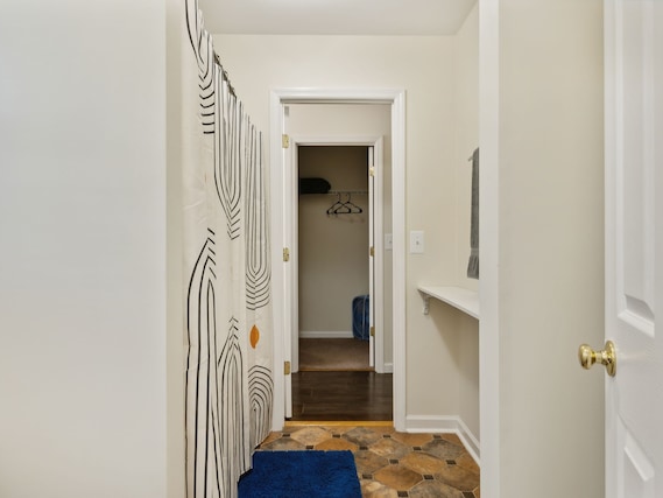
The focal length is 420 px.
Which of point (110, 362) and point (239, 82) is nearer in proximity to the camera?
point (110, 362)

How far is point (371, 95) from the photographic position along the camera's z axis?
99.7 inches

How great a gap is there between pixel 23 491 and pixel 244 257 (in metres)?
1.18

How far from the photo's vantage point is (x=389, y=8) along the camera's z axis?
2249 millimetres

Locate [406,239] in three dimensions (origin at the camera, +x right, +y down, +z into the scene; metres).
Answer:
(0.46, -0.06, 2.57)

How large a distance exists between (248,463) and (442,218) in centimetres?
174

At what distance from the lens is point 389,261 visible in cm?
369

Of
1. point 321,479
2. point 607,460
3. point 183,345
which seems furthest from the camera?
point 321,479

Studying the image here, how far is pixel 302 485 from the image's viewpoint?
193cm

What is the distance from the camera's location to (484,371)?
1.10 metres

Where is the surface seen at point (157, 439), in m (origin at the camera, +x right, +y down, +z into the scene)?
(-0.45, 0.50, 1.08)

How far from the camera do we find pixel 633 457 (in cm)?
67

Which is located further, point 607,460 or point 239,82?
point 239,82

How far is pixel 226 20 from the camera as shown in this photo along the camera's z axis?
93.2 inches

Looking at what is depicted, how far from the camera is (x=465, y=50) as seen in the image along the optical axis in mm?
2371

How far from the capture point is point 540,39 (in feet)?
3.25

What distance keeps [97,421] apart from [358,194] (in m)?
4.25

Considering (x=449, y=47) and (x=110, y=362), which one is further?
(x=449, y=47)

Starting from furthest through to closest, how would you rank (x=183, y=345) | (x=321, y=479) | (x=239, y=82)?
(x=239, y=82) → (x=321, y=479) → (x=183, y=345)

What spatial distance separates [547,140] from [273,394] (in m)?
2.07

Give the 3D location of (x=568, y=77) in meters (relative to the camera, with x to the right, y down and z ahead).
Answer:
(0.56, -0.40, 0.99)

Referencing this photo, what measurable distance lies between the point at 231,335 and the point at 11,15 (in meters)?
1.30

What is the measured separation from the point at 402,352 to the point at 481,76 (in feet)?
5.95
